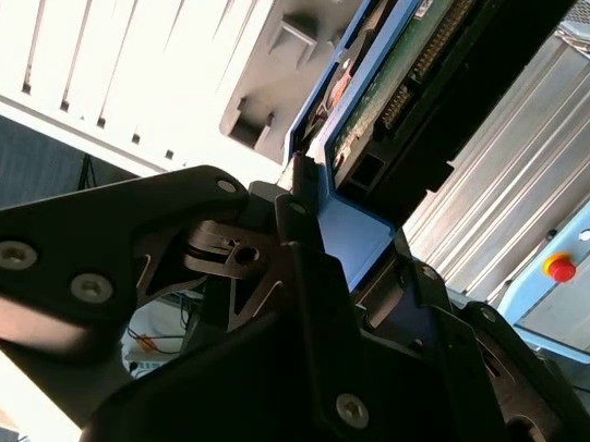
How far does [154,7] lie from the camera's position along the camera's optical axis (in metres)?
0.426

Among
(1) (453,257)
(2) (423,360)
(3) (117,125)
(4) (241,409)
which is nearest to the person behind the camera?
(4) (241,409)

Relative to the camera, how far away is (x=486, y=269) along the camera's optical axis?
1.902ft

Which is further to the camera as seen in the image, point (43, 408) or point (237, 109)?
point (237, 109)

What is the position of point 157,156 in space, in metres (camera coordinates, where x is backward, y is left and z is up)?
(-0.503, 0.157, 0.074)

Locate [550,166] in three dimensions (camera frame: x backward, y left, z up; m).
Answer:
(-0.503, -0.304, 0.066)

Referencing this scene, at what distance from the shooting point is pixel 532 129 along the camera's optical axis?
0.481 meters

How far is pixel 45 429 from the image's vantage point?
0.216ft

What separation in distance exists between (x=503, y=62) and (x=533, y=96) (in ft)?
1.381

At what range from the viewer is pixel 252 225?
0.108 meters

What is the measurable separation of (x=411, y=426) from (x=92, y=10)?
479 millimetres

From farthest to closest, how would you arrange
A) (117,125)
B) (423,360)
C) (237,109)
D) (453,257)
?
(453,257), (117,125), (237,109), (423,360)

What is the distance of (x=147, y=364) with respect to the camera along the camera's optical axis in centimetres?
160.1

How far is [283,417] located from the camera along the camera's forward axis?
0.065 m

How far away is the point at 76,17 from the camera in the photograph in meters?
0.431

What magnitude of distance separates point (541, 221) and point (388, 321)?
514 mm

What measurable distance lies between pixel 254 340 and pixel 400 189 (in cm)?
7.0

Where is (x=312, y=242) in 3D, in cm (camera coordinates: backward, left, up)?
(-10.5, -0.4, -0.5)

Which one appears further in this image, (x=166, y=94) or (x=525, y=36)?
(x=166, y=94)

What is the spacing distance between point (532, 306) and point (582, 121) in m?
0.242

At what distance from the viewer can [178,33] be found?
437mm

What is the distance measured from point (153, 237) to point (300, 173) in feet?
0.216

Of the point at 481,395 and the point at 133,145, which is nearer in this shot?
the point at 481,395
